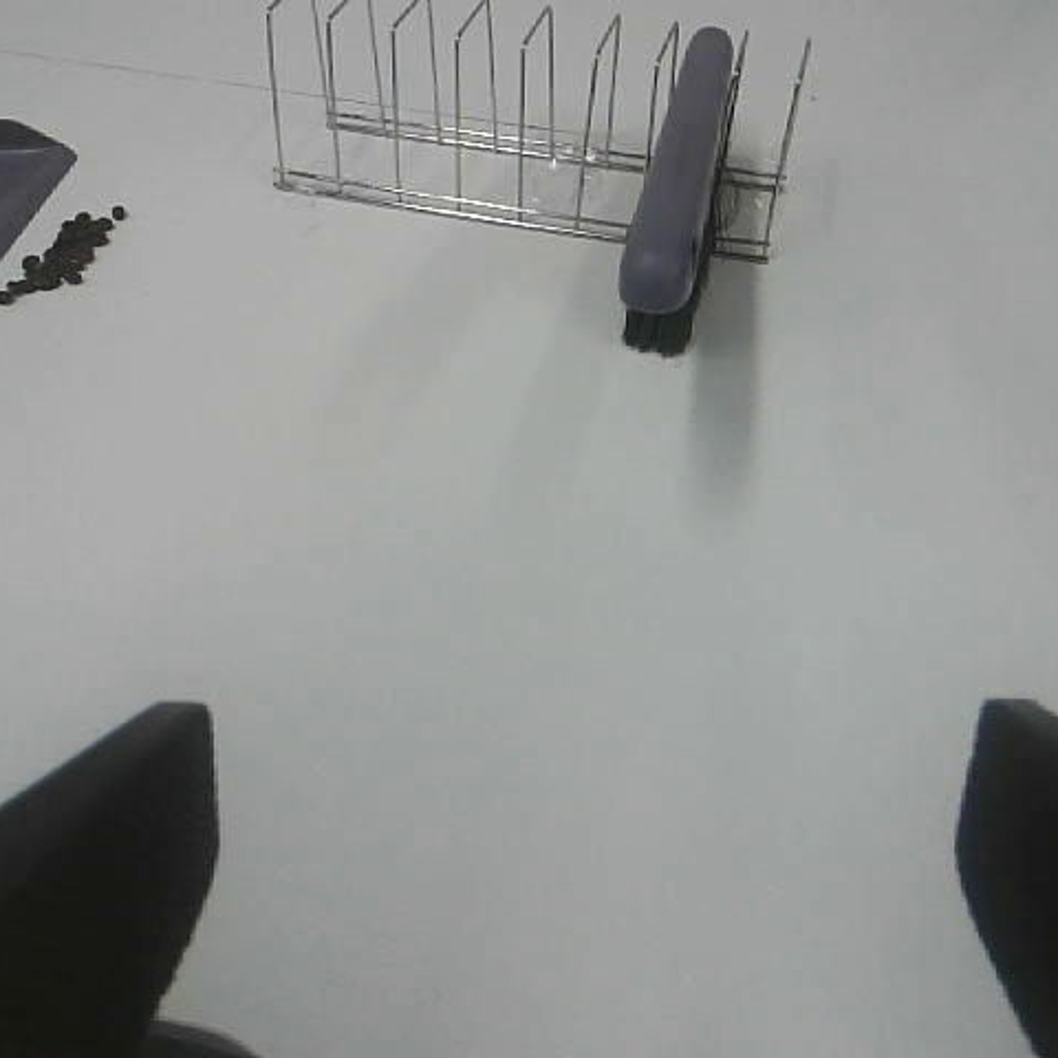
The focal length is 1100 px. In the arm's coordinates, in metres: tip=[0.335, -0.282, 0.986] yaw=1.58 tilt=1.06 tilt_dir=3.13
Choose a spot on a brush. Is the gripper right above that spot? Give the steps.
Brush: pixel (675, 190)
Where the gripper would land: below the picture
Error right in the picture: about 0.051 m
Error up in the picture: about 0.357 m
Picture right, in the arm's axes = (cos(yaw), sin(yaw)) = (cos(1.58), sin(1.58)) = (-0.009, 1.000)
Picture up, in the arm's axes = (-sin(yaw), cos(yaw)) = (-1.000, -0.009)
Move = error right * picture right + error up * picture up = 0.051 * (-0.009, 1.000) + 0.357 * (-1.000, -0.009) = (-0.357, 0.048) m
New position = tip + move = (0.335, -0.282) + (-0.357, 0.048) = (-0.022, -0.234) m
Distance to move = sqrt((-0.357)^2 + 0.048^2) = 0.360 m
Lined up (within 0.02 m)? 0.360 >= 0.02, so no
